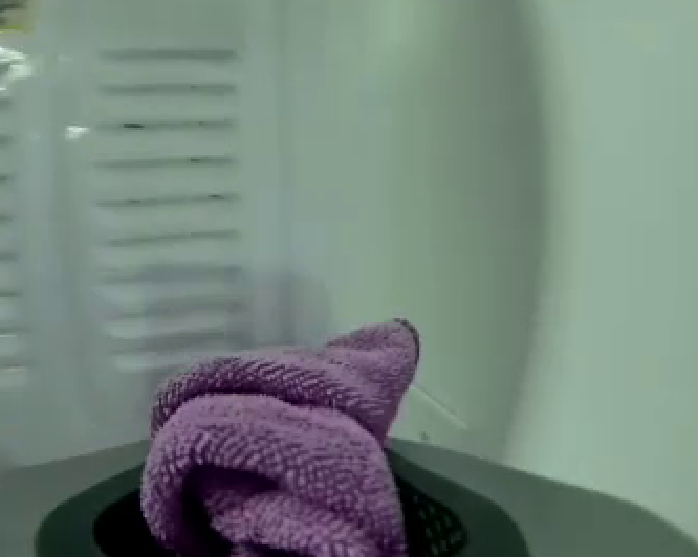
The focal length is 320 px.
At what distance from the camera does the purple cloth at (288, 486) appear (cm)? Tell me briefly. Its depth is about 5.5 cm.
Tell me how far into the scene the surface at (325, 447) sits, measured from the camera. Give it in cm. Tell me briefly. Maybe 6.0 cm.
How long would a straight line from the surface at (91, 543) to the purple cloth at (288, 486) be (cm)? Tell me briefly. I'd say 4.1 cm.
Is the surface at (321, 551) out past 10 cm from the camera? No
